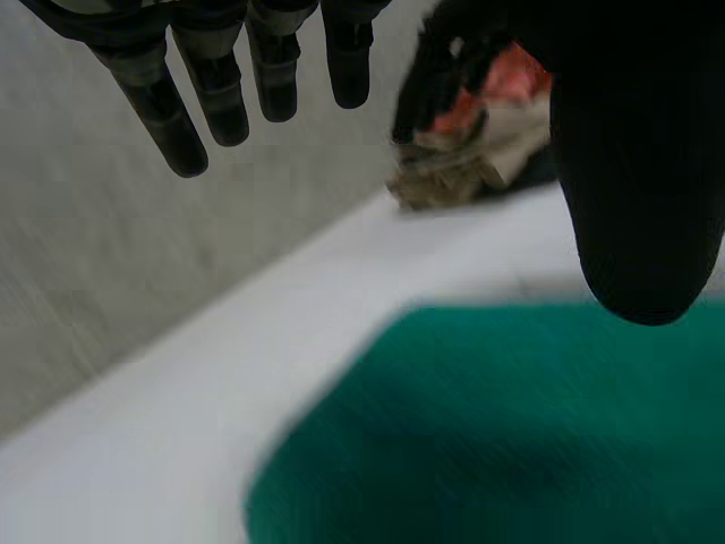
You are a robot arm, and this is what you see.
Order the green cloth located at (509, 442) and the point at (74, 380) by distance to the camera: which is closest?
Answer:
The green cloth located at (509, 442)
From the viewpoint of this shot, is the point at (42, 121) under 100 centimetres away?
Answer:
Yes
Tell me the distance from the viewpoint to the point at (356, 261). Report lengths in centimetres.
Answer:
55.6 centimetres
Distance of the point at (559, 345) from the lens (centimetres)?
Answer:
25.1 centimetres
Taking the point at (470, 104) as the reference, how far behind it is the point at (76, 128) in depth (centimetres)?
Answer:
10.1 centimetres
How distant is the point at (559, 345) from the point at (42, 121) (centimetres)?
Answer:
64.2 centimetres
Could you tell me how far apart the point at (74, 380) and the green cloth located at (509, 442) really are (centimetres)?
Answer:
58.2 centimetres
